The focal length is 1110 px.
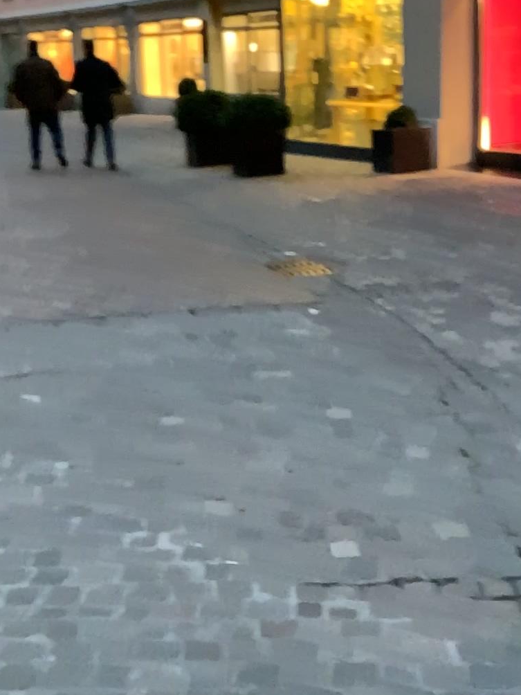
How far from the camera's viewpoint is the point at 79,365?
4.83 m

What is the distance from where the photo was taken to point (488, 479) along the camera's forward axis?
11.6 feet

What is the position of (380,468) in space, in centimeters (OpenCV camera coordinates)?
(39, 39, 362)

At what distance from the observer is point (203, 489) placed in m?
3.47

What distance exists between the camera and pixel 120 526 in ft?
10.5

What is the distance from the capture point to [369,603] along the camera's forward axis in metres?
2.75

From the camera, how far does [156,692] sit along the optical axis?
7.89 ft

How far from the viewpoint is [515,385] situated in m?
4.45

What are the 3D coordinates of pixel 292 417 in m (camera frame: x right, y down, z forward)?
(0.12, 0.26, 4.13)

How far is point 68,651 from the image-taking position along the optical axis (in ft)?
8.43

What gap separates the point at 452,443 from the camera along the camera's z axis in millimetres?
3852
